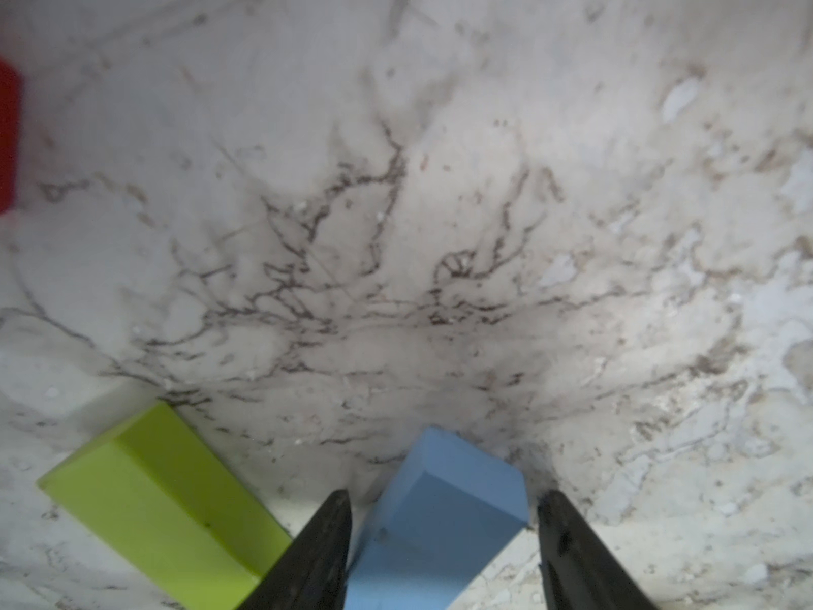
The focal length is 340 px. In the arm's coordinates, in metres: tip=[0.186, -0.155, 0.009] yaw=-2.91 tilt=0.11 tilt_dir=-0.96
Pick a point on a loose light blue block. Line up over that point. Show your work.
Loose light blue block: at (441, 507)
Where the gripper would land: (443, 504)
Offset right in the picture ~ 0.000 m
Offset up in the picture ~ 0.016 m
Picture right, in the arm's axes = (cos(yaw), sin(yaw)) = (cos(-2.91), sin(-2.91)) = (-0.973, -0.230)
Picture up, in the arm's axes = (-sin(yaw), cos(yaw)) = (0.230, -0.973)
Move = offset right * picture right + offset up * picture up = 0.000 * (-0.973, -0.230) + 0.016 * (0.230, -0.973) = (0.004, -0.016) m
Goal = tip + move = (0.186, -0.155) + (0.004, -0.016) = (0.190, -0.171) m
Length of the move = sqrt(0.004**2 + (-0.016)**2) = 0.016 m
Lined up before the move (within 0.02 m)? 0.016 < 0.02, so yes
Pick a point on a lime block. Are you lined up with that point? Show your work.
Lime block: at (161, 502)
Where the gripper would land: (443, 504)
Offset right in the picture ~ -0.070 m
Offset up in the picture ~ 0.010 m
Picture right, in the arm's axes = (cos(yaw), sin(yaw)) = (cos(-2.91), sin(-2.91)) = (-0.973, -0.230)
Picture up, in the arm's axes = (-sin(yaw), cos(yaw)) = (0.230, -0.973)
Move = offset right * picture right + offset up * picture up = -0.070 * (-0.973, -0.230) + 0.010 * (0.230, -0.973) = (0.070, 0.006) m
Goal = tip + move = (0.186, -0.155) + (0.070, 0.006) = (0.256, -0.149) m
Length of the move = sqrt(0.070**2 + 0.006**2) = 0.070 m
Lined up (within 0.02 m)? 0.070 >= 0.02, so no
